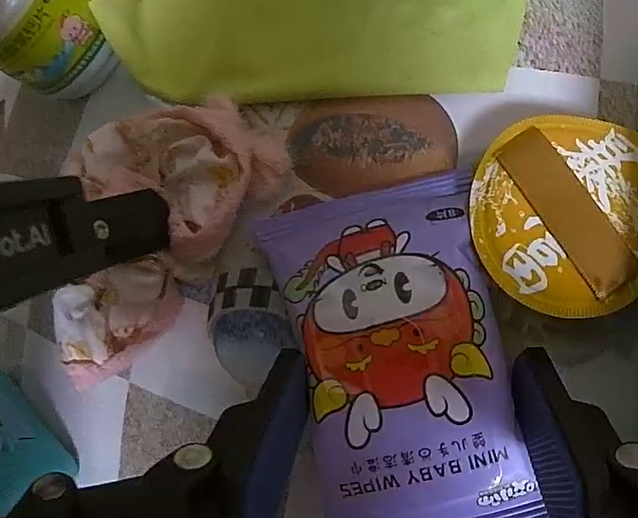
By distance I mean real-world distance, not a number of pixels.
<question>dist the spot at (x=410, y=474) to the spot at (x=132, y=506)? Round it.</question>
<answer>~6 centimeters.</answer>
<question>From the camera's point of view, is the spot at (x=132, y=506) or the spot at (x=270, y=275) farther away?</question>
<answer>The spot at (x=270, y=275).</answer>
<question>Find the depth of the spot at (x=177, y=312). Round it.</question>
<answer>~16 centimeters.</answer>
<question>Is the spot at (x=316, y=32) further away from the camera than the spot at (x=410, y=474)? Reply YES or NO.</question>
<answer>YES.</answer>
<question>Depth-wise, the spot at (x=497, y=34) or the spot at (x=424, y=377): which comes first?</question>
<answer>The spot at (x=424, y=377).</answer>
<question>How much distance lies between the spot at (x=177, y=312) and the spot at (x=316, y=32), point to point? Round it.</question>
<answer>~10 centimeters.</answer>
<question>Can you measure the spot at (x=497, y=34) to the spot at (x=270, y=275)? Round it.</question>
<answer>~10 centimeters.</answer>
